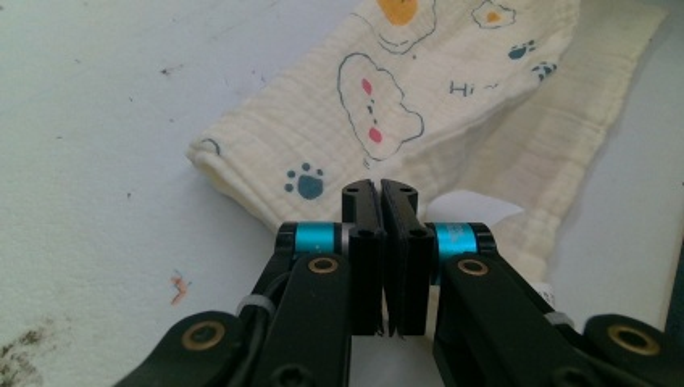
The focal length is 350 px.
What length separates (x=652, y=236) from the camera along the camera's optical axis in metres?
0.148

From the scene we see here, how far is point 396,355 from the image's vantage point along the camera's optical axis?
4.71 inches

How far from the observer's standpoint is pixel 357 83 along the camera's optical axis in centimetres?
18.5

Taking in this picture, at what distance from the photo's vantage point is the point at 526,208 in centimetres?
15.4

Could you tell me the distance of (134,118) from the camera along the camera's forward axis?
184 millimetres

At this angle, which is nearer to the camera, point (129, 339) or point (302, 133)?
point (129, 339)

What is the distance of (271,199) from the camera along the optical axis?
0.132m

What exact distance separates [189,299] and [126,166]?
7.8 centimetres

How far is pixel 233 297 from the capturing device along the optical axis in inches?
5.13

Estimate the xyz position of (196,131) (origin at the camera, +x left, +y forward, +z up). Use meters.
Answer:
(0.075, 0.179, 0.032)

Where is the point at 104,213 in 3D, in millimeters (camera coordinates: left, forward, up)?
(103, 150, -9)

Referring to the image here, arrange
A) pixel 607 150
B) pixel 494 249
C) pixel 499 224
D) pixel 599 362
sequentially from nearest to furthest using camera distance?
pixel 599 362, pixel 494 249, pixel 499 224, pixel 607 150

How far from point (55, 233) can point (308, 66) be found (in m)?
0.135

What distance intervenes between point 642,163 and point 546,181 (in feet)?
0.175

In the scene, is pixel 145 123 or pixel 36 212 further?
pixel 145 123

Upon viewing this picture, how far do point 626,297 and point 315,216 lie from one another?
123mm

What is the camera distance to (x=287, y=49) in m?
0.221

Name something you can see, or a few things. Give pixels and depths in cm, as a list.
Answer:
- cloth (387,105): 18.7 cm
